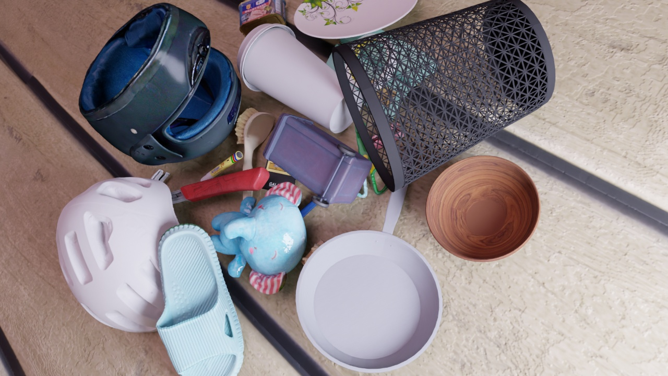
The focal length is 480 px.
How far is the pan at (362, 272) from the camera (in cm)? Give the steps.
Edges: (345, 232), (393, 369)
True span parallel to the image plane ≈ 21.4 cm
Span in pixels = √((393 − 345)² + (369 − 232)²) = 145 px
Depth = focal length × true span ÷ span in pixels = 480 × 21.4 ÷ 145 = 70.8 cm
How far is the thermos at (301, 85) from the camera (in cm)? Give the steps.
Edges: (237, 55), (350, 115)
True span parallel to the image plane ≈ 22.9 cm
Span in pixels = √((350 − 237)² + (115 − 55)²) = 128 px
Depth = focal length × true span ÷ span in pixels = 480 × 22.9 ÷ 128 = 85.9 cm
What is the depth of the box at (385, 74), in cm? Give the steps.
Edges: (411, 44), (358, 107)
True span parallel to the image plane ≈ 14.4 cm
Span in pixels = √((411 − 358)² + (107 − 44)²) = 82 px
Depth = focal length × true span ÷ span in pixels = 480 × 14.4 ÷ 82 = 84.3 cm
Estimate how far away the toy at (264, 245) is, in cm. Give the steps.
Edges: (276, 185), (276, 293)
True span parallel to the image plane ≈ 17.3 cm
Span in pixels = 293 − 185 = 108 px
Depth = focal length × true span ÷ span in pixels = 480 × 17.3 ÷ 108 = 76.9 cm
